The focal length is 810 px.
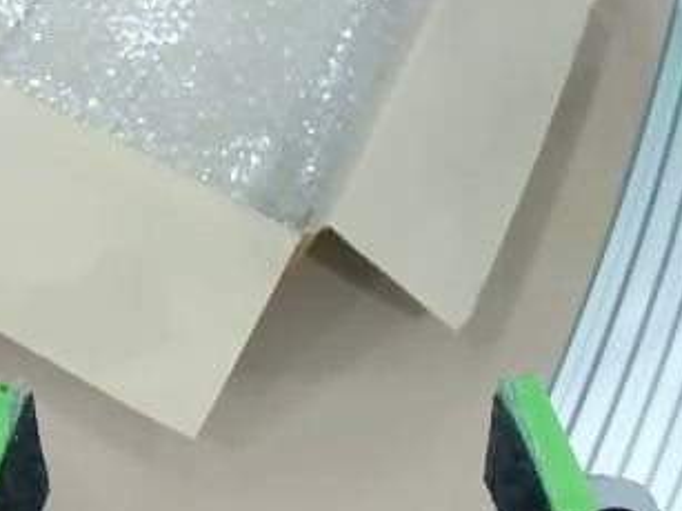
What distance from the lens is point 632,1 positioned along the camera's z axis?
54.5 centimetres

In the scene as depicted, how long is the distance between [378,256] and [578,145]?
0.20 metres

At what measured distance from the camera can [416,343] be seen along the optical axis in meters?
0.47

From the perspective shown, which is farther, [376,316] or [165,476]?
[376,316]

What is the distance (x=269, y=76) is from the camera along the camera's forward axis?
47.6 centimetres

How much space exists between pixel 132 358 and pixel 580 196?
0.976 ft

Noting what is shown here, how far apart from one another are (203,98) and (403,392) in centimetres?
20.9

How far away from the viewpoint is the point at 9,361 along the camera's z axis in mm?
430

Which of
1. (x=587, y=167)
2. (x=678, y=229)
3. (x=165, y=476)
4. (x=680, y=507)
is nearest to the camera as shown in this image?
(x=165, y=476)

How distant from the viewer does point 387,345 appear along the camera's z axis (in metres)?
0.47

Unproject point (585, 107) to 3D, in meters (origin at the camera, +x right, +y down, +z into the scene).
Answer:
(0.166, -0.096, 0.520)

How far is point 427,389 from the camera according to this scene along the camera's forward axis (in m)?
0.47

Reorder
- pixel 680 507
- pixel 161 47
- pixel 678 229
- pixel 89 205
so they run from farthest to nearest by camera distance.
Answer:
pixel 678 229
pixel 680 507
pixel 161 47
pixel 89 205

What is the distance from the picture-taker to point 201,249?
374 millimetres

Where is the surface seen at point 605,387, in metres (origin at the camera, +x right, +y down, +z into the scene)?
(0.221, 0.112, 0.644)

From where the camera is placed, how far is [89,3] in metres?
0.47

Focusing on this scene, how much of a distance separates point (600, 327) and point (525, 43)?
0.967 feet

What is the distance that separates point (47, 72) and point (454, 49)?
0.794ft

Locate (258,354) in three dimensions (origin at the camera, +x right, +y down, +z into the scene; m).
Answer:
(-0.046, 0.057, 0.455)

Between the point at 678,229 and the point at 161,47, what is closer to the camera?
the point at 161,47

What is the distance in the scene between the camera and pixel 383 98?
0.39 metres

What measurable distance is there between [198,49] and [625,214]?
1.318 feet

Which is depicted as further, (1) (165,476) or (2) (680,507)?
(2) (680,507)
